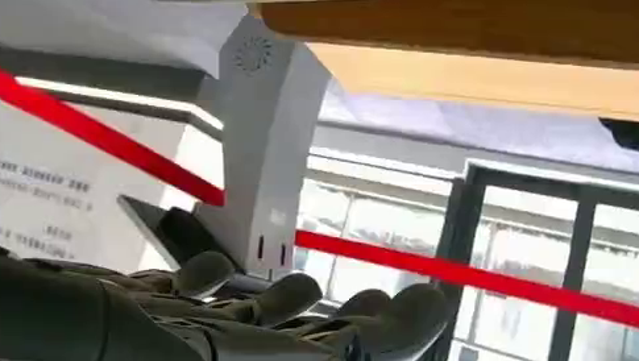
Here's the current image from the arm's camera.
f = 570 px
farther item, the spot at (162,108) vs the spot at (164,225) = spot at (162,108)
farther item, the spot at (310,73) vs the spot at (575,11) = spot at (310,73)
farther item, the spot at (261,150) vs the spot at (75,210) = spot at (75,210)
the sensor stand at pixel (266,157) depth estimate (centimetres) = 120
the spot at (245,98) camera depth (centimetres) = 125
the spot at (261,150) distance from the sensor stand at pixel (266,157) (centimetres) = 2
